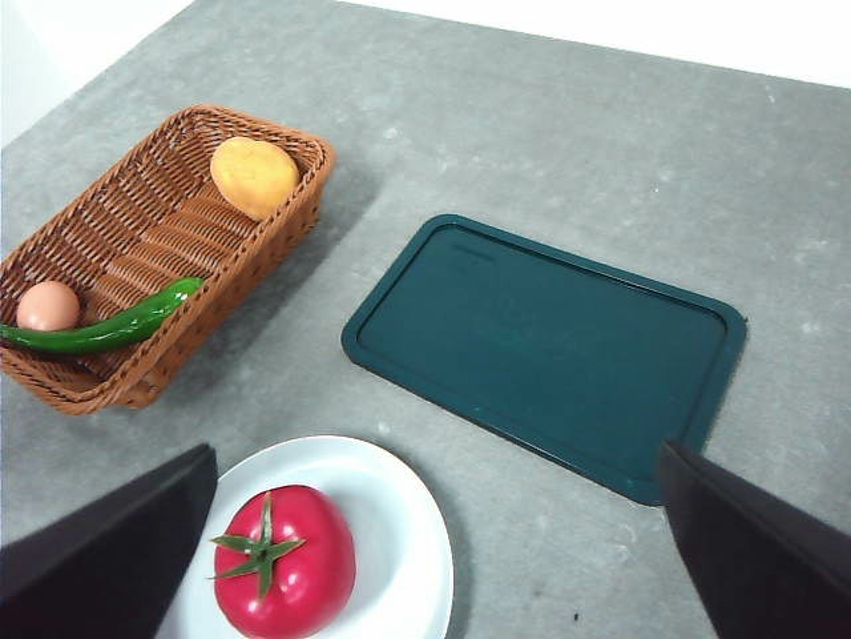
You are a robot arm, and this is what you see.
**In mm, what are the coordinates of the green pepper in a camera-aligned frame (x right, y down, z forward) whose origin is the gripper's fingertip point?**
[-237, -24, 349]

